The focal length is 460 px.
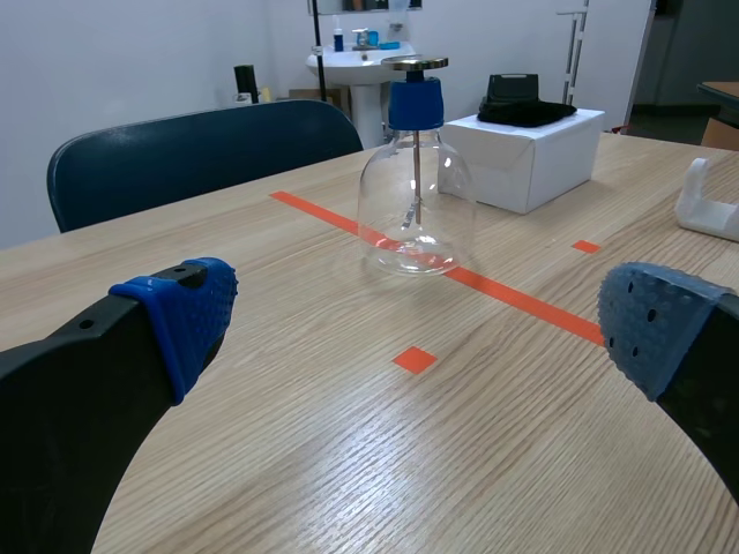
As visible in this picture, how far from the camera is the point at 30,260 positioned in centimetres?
40.4

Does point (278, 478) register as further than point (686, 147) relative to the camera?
No

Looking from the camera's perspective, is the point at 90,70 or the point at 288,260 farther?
the point at 90,70

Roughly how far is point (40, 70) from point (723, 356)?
5.623ft

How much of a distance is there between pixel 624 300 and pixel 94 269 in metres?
0.41

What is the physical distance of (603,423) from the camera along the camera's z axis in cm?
22.6

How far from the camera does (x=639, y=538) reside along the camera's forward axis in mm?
176

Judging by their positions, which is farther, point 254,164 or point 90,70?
point 90,70

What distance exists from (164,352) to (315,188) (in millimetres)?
478

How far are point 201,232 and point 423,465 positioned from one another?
0.34 m

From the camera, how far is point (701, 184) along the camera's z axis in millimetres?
408

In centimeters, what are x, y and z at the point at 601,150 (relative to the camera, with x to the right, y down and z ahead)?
(33.0, -19.6, 65.4)

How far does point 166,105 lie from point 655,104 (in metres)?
3.82

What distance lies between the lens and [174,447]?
22.1cm

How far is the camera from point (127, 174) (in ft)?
1.87

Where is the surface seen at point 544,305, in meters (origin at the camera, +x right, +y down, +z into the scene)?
(0.120, 0.014, 0.319)

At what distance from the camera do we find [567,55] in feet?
8.65

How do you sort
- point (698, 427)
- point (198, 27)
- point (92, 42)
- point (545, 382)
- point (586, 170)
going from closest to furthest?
point (698, 427) < point (545, 382) < point (586, 170) < point (92, 42) < point (198, 27)

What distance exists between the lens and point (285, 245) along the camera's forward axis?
1.363 ft

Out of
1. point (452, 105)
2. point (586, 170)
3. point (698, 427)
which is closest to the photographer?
point (698, 427)

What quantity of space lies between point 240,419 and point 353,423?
0.194ft

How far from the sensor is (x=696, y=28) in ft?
11.36

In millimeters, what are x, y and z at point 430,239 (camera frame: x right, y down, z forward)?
(42, -34, 339)
